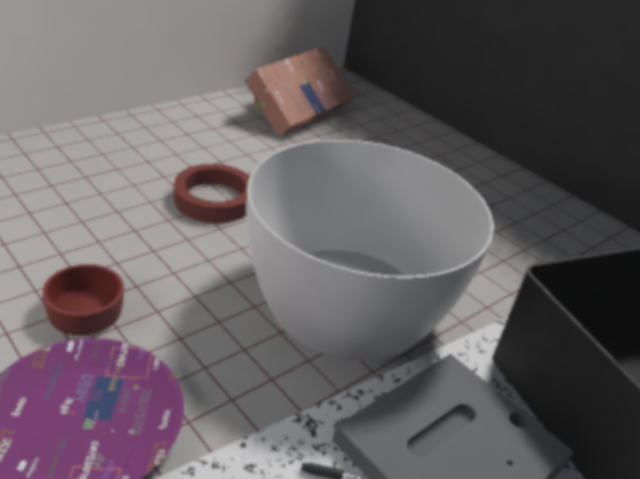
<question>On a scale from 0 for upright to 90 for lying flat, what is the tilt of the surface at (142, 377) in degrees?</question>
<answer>73°.</answer>
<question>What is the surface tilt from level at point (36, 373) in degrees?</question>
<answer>18°.</answer>
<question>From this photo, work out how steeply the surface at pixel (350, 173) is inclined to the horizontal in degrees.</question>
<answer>82°.</answer>
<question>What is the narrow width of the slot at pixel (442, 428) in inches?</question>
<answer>0.8 inches.</answer>
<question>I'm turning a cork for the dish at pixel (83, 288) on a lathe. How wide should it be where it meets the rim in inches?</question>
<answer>2.7 inches.</answer>
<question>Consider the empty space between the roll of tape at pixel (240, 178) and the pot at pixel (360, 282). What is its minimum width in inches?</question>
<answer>3.2 inches.</answer>
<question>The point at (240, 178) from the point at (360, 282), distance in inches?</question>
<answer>13.6 inches.</answer>
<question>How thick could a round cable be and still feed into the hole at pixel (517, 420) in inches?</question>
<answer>0.6 inches.</answer>
